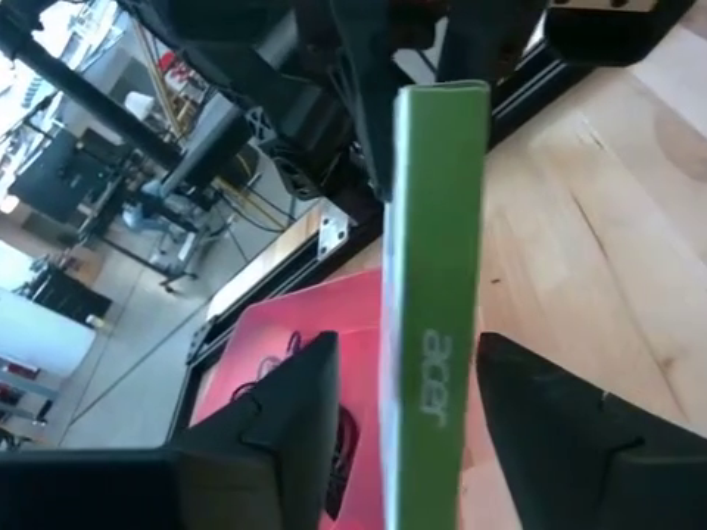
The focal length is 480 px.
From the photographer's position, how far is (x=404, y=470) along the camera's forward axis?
0.091m

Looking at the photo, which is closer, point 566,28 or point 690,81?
point 566,28

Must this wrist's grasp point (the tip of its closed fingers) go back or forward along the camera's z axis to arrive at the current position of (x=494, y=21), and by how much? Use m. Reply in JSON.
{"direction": "forward", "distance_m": 0.034}

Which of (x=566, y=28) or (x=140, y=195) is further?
(x=140, y=195)

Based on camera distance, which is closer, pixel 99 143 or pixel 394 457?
pixel 394 457

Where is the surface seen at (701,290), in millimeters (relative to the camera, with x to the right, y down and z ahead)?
(180, 13, 239)

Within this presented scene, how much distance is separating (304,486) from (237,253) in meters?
3.692

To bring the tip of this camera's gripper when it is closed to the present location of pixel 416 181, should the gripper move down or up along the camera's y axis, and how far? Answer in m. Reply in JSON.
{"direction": "up", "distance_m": 0.034}

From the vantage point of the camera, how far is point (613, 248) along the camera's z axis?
0.294m

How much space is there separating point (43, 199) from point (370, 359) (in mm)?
4193

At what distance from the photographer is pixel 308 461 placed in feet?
0.243

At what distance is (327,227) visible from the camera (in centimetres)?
57.4

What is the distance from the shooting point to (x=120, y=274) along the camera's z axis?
5.288 meters

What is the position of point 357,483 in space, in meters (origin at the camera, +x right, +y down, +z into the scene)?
(0.002, 0.124, 0.269)

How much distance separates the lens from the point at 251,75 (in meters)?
0.418

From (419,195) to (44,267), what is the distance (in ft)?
19.006

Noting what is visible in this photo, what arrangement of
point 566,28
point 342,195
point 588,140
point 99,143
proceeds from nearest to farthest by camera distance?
point 566,28 < point 588,140 < point 342,195 < point 99,143

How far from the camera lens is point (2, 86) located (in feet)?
15.125

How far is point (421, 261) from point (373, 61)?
3.27 inches

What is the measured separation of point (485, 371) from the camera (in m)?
0.098

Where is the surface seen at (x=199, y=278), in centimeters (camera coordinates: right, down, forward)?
(-127.3, 11.7, 398.8)

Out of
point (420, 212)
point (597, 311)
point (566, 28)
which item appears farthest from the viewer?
point (597, 311)

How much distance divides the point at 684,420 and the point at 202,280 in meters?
3.956

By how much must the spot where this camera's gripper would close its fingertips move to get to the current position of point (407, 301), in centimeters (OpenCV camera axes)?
(-0.4, -1.4, -2.4)

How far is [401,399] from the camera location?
8.9 centimetres

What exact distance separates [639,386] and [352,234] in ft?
1.105

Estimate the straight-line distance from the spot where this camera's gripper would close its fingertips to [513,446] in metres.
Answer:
0.032
